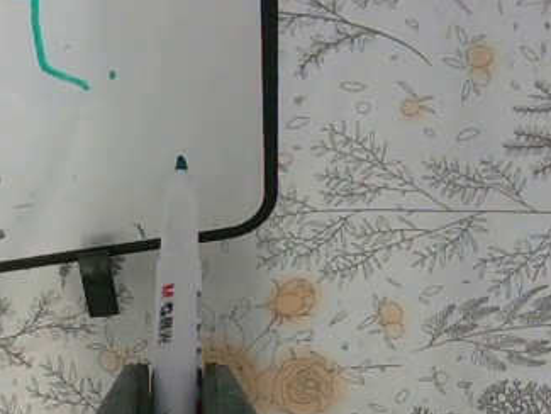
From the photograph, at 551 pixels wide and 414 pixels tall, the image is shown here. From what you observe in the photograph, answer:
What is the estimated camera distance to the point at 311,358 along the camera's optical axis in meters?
0.330

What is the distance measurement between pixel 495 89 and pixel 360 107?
0.215 ft

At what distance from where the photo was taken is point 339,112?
1.172 ft

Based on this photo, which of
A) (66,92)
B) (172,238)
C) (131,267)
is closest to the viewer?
(172,238)

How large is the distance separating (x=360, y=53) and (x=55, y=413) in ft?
0.719

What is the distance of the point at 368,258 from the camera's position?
34.4 centimetres

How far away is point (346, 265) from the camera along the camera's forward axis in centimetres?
34.1

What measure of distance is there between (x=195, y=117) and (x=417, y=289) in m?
0.134

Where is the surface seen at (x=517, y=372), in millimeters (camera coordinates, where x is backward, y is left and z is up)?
(-341, -109, -76)

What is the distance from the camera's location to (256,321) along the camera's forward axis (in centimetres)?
33.0

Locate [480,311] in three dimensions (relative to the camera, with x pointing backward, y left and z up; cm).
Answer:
(-34.5, -9.2, -4.8)

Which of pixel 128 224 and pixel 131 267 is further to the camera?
pixel 131 267

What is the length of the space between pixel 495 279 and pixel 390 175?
0.067 metres

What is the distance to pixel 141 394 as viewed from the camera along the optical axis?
119mm

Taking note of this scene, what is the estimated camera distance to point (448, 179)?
0.357 meters

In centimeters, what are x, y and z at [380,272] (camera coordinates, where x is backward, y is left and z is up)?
(-34.3, -4.7, -3.1)

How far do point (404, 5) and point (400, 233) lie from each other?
0.362 feet

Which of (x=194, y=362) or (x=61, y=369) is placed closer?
(x=194, y=362)

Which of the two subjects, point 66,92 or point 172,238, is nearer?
point 172,238

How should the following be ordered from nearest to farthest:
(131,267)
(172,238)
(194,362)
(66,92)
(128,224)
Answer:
1. (194,362)
2. (172,238)
3. (66,92)
4. (128,224)
5. (131,267)

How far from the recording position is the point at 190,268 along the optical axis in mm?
153

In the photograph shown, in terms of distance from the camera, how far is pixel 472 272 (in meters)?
0.349

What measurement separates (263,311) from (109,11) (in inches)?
5.85
